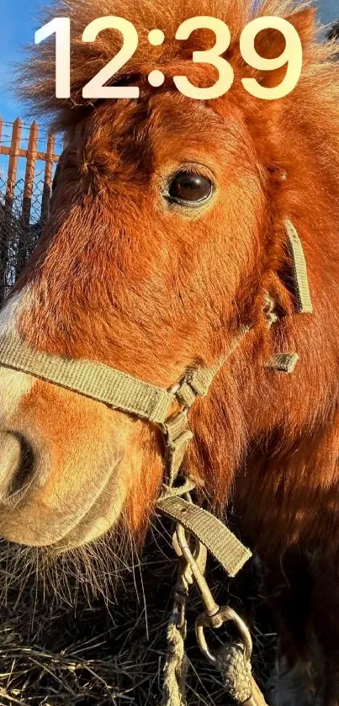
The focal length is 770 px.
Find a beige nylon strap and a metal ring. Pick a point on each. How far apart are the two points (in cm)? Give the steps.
Beige nylon strap: pixel (208, 533), depth ≈ 60.7 cm
Metal ring: pixel (218, 623), depth ≈ 58.8 cm
Difference across the image ≈ 6.5 cm
Depth difference = 60.7 - 58.8 = 1.9 cm
Straight-line distance = √(difference across the image² + depth difference²) = √(6.5² + 1.9²) = 6.8 cm
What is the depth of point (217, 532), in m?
0.608
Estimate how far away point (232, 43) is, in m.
0.608
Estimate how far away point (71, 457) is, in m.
0.540
